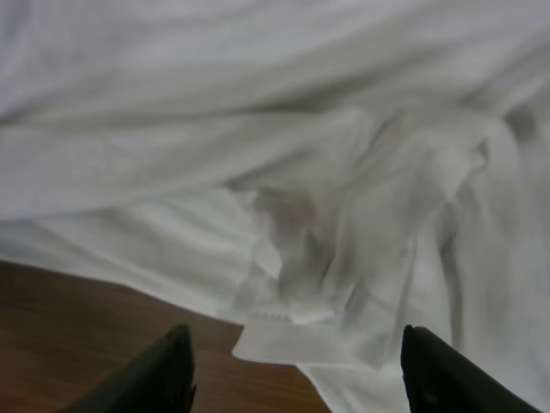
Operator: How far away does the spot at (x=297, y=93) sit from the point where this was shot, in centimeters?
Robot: 14.3
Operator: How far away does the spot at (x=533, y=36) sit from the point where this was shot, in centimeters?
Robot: 11.3
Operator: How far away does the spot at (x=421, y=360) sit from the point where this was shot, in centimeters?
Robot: 7.9
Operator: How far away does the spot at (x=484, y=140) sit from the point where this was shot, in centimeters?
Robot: 13.2
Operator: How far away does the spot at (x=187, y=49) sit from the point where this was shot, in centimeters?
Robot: 14.7
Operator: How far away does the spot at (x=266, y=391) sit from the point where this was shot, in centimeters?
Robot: 23.2
